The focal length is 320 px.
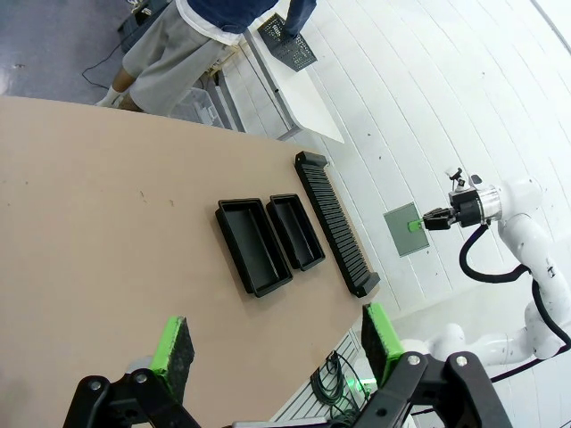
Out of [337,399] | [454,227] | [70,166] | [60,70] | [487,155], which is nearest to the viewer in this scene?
[70,166]

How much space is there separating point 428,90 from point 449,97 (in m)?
0.139

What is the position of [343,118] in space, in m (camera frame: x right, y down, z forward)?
(0.389, -0.675, 2.076)

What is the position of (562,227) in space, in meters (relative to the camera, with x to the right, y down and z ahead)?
(1.641, 0.054, 1.400)

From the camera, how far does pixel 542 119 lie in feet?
4.619

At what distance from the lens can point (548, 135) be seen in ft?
4.594

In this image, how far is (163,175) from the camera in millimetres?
523

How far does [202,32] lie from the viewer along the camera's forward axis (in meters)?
1.013

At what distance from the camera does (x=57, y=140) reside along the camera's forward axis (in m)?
0.367

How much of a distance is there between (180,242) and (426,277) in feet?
5.902

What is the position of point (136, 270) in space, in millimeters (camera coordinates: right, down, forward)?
(-203, 71, 407)

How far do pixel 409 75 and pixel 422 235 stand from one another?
1.511 meters

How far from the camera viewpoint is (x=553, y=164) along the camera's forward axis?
1.401m

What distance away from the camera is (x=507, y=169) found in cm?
156.9

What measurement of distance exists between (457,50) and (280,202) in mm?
1706

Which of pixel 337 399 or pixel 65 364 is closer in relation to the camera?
pixel 65 364

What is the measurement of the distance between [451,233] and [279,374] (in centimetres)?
164.9

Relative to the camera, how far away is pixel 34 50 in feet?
3.899

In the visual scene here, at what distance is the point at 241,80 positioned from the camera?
2473 mm

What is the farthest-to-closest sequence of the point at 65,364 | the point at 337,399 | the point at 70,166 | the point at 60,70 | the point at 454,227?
the point at 454,227 → the point at 60,70 → the point at 337,399 → the point at 70,166 → the point at 65,364

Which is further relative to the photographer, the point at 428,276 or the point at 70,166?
the point at 428,276

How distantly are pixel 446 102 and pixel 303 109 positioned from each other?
3.341 ft

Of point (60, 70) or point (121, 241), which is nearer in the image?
point (121, 241)
